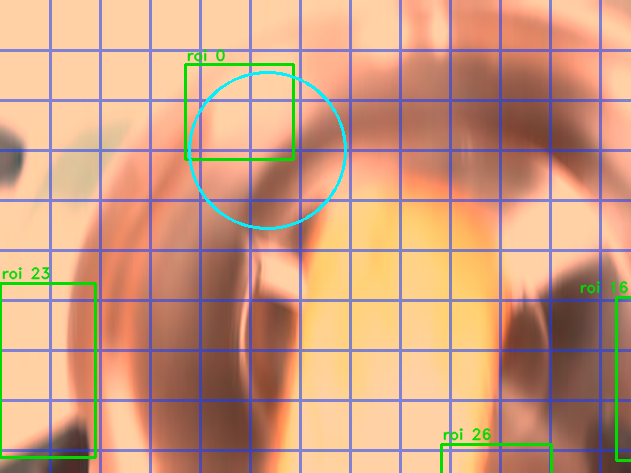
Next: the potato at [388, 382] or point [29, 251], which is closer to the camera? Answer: the potato at [388, 382]
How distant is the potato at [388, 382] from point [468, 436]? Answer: 2 centimetres
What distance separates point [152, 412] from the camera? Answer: 17 centimetres
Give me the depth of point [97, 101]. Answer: 19 centimetres
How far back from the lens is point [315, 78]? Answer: 18 centimetres
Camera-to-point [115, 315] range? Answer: 17 centimetres
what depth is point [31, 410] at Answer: 23 centimetres
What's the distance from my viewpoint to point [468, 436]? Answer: 16 centimetres
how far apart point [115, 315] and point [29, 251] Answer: 5 centimetres
